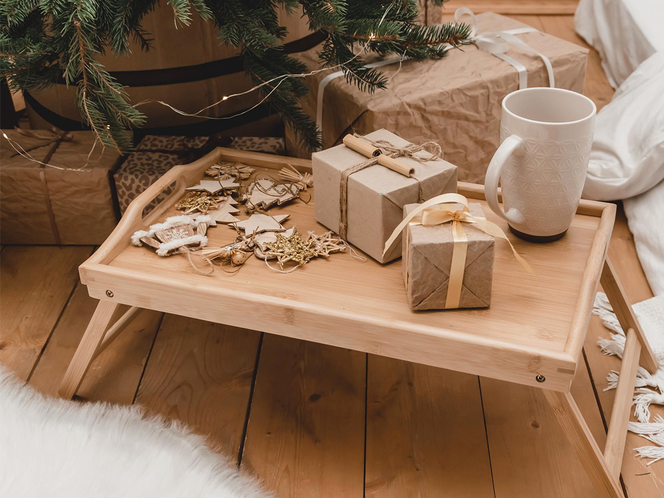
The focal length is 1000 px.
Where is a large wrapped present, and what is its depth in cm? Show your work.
Location: (445, 93)
Opposite edges: (286, 131), (585, 62)
Apparent span = √((585 − 286)² + (131 − 62)²) = 307 px
Real span ≈ 36.9 cm
Depth = focal length × real span ÷ apparent span = 1000 × 36.9 ÷ 307 = 120.2 cm
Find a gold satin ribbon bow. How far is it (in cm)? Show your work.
Location: (459, 236)
Opposite edges: (418, 205), (535, 274)
Apparent span = √((535 − 418)² + (274 − 205)²) = 136 px
Real span ≈ 11.4 cm
Depth = focal length × real span ÷ apparent span = 1000 × 11.4 ÷ 136 = 83.8 cm
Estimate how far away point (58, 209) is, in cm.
120.6
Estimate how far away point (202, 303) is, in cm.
88.6
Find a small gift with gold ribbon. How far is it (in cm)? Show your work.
Location: (448, 253)
Opposite edges: (435, 198), (462, 307)
Apparent span = √((462 − 435)² + (307 − 198)²) = 112 px
Real span ≈ 9.5 cm
Depth = focal length × real span ÷ apparent span = 1000 × 9.5 ÷ 112 = 84.8 cm
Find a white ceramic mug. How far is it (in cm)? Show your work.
Location: (541, 160)
Opposite edges: (527, 239), (554, 88)
Apparent span = √((554 − 527)² + (239 − 88)²) = 153 px
Real span ≈ 13.8 cm
Depth = focal length × real span ÷ apparent span = 1000 × 13.8 ÷ 153 = 90.2 cm
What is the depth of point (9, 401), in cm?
95.3
